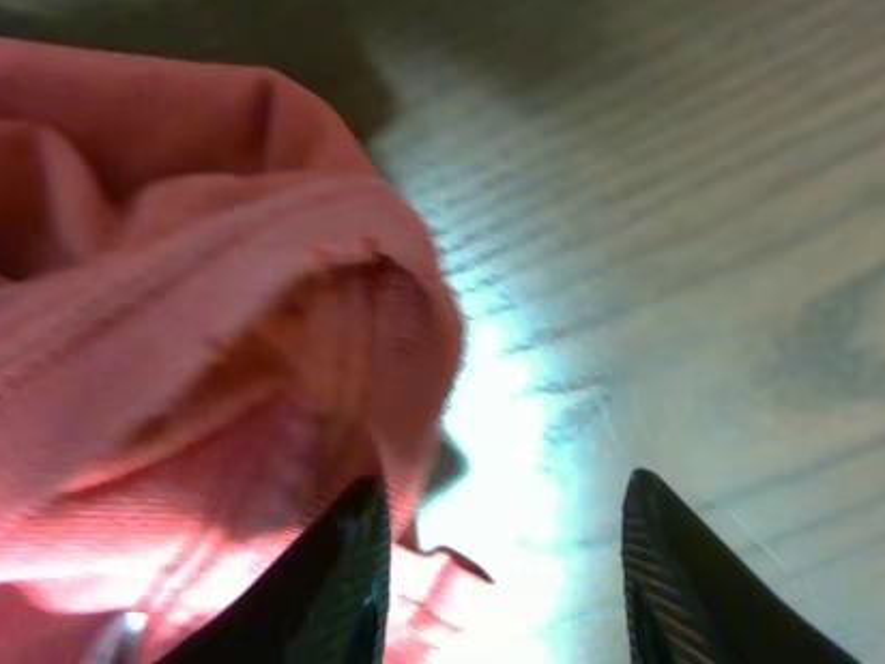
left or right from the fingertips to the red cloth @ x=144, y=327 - left
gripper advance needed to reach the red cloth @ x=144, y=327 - 2 cm
